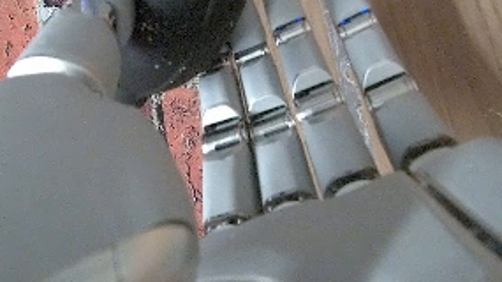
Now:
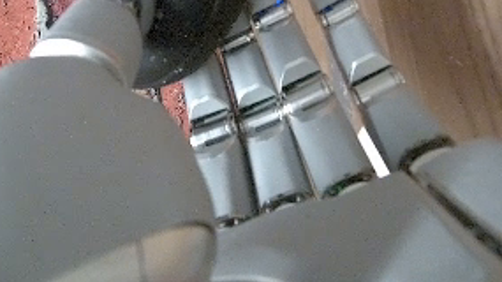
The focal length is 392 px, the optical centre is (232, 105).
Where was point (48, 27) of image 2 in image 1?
hidden
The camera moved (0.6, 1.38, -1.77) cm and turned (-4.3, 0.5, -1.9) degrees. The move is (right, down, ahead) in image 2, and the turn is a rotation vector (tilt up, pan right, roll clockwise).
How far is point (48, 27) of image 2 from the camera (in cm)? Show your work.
Match in image 1: hidden, so can't triangulate
Estimated depth ≈ 50.8 cm
